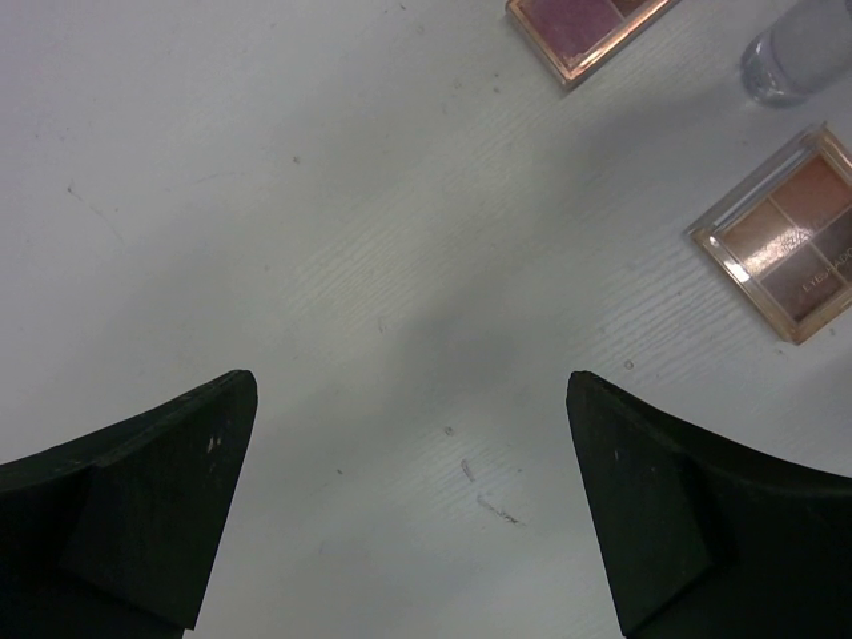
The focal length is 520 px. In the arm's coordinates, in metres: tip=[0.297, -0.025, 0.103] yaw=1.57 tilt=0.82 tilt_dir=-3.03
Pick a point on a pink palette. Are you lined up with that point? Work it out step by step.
Pink palette: at (575, 33)
Going straight down, the gripper lands at: (445, 344)
Gap right in the picture ≈ 0.060 m
Gap up in the picture ≈ 0.140 m
Picture right, in the arm's axes = (cos(yaw), sin(yaw)) = (cos(1.57), sin(1.57)) = (0.001, 1.000)
Picture up, in the arm's axes = (-sin(yaw), cos(yaw)) = (-1.000, 0.001)
Move = gap right × picture right + gap up × picture up = 0.060 × (0.001, 1.000) + 0.140 × (-1.000, 0.001) = (-0.140, 0.060) m
Goal = tip + move = (0.297, -0.025) + (-0.140, 0.060) = (0.157, 0.035) m
Length of the move = √((-0.140)² + 0.060²) = 0.152 m
Lined up (within 0.02 m)? 0.152 ≥ 0.02, so no
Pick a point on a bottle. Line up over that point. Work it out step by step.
Bottle: at (800, 56)
Going straight down, the gripper lands at: (445, 344)
Gap right in the picture ≈ 0.135 m
Gap up in the picture ≈ 0.111 m
Picture right, in the arm's axes = (cos(yaw), sin(yaw)) = (cos(1.57), sin(1.57)) = (0.001, 1.000)
Picture up, in the arm's axes = (-sin(yaw), cos(yaw)) = (-1.000, 0.001)
Move = gap right × picture right + gap up × picture up = 0.135 × (0.001, 1.000) + 0.111 × (-1.000, 0.001) = (-0.111, 0.135) m
Goal = tip + move = (0.297, -0.025) + (-0.111, 0.135) = (0.186, 0.110) m
Length of the move = √((-0.111)² + 0.135²) = 0.175 m
Lined up before moving (within 0.02 m)? 0.175 ≥ 0.02, so no
